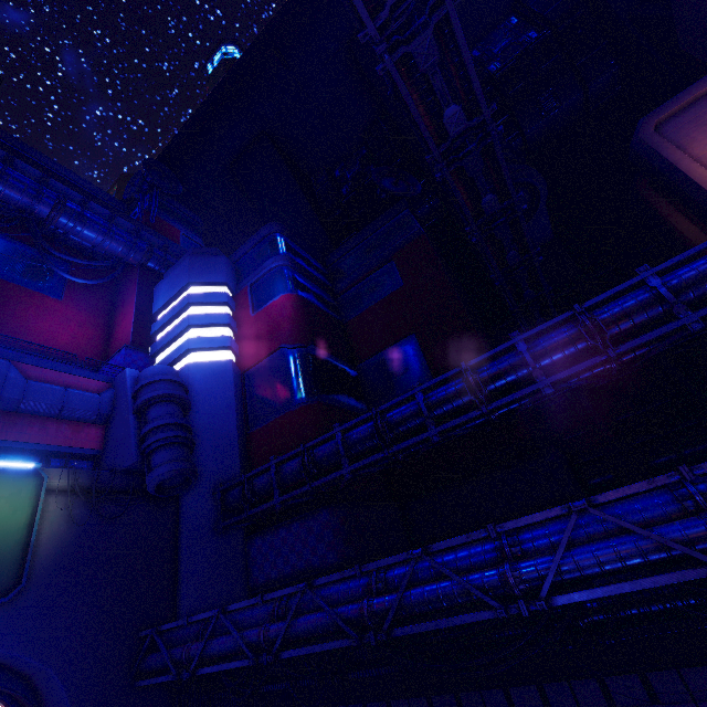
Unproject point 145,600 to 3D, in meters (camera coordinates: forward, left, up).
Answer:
(19.05, 11.22, -13.30)

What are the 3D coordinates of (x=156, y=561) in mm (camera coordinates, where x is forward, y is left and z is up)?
(20359, 11357, -11993)

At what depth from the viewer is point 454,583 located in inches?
420

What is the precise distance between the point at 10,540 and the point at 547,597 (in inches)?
838

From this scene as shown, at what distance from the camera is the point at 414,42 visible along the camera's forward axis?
1112 cm

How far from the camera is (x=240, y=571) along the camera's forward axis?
21.2 metres

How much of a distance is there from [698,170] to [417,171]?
38.5 metres

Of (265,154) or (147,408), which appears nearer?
(147,408)

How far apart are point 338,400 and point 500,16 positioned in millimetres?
60863

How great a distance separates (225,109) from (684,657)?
7020 centimetres

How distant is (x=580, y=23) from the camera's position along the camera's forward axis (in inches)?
1688

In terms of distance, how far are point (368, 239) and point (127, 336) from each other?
83.9 ft

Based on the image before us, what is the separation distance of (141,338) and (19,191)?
49.9 feet

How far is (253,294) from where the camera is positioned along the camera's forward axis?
32406 millimetres

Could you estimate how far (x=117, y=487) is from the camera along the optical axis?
66.9 ft

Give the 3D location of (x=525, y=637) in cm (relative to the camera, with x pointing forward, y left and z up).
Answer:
(1033, -502, -831)

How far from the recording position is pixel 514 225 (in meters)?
19.5

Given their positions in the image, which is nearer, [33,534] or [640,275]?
[640,275]

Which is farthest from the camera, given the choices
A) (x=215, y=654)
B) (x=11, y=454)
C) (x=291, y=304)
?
(x=291, y=304)

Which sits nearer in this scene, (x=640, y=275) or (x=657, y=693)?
(x=657, y=693)

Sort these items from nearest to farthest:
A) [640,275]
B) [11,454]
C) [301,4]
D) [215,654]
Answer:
[640,275]
[215,654]
[11,454]
[301,4]

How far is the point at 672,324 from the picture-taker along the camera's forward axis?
12.3 metres

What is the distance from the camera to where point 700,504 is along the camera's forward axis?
8758 mm
